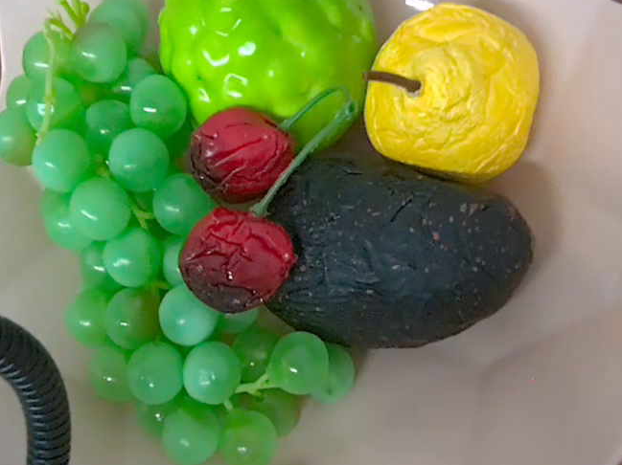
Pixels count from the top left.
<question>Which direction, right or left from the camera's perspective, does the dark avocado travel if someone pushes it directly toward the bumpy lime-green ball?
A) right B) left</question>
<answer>B</answer>
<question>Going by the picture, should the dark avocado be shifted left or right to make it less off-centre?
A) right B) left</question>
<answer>B</answer>
